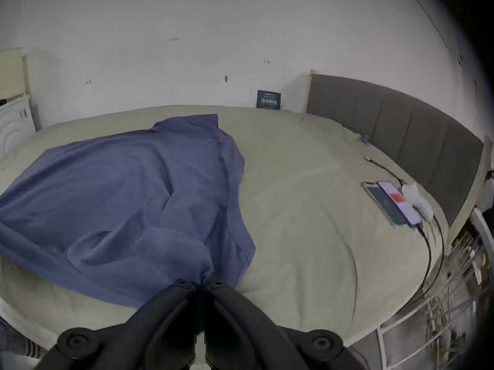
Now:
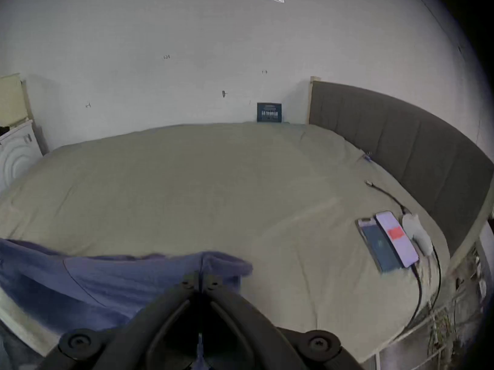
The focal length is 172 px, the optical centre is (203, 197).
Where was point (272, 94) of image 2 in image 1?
[273, 83]
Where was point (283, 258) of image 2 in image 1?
[302, 203]
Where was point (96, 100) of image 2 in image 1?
[96, 78]
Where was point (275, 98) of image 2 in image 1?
[275, 87]
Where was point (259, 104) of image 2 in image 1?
[259, 92]
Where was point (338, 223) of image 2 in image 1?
[346, 183]
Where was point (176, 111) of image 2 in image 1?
[176, 92]
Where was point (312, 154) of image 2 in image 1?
[313, 132]
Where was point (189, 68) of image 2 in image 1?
[194, 52]
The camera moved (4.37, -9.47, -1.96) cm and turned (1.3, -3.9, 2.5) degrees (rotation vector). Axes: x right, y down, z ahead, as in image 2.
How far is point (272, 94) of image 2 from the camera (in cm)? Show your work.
In image 1: (273, 83)
Lens distortion: too large to triangulate
Estimated depth ~ 96.6 cm
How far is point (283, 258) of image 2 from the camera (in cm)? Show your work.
In image 1: (302, 203)
Lens distortion: too large to triangulate
Estimated depth ~ 25.6 cm
